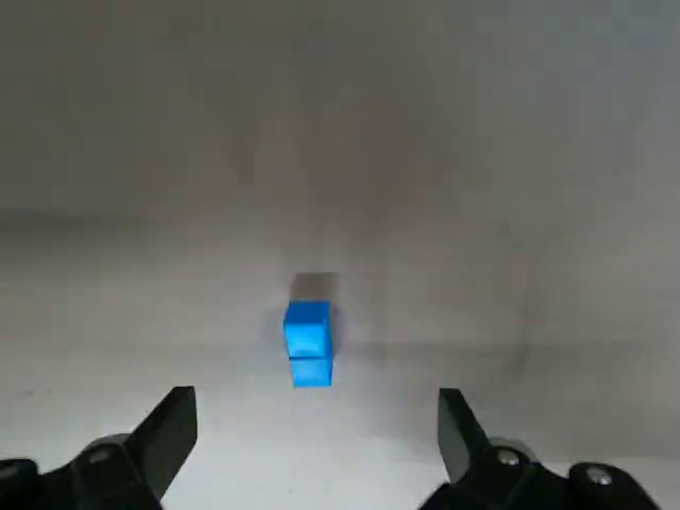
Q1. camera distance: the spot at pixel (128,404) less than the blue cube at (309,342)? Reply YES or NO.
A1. NO.

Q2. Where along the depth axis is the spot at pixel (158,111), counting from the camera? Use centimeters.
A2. 16.6 cm.

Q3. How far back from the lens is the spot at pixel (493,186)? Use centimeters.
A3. 17.5 cm.

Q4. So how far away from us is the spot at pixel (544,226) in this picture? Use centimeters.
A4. 18.2 cm.

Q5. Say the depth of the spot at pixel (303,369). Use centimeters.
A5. 19.6 cm.

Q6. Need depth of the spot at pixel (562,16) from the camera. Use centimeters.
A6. 14.6 cm.

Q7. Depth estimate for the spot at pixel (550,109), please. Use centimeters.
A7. 16.1 cm.

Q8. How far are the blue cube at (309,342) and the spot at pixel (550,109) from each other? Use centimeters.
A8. 13.9 cm.

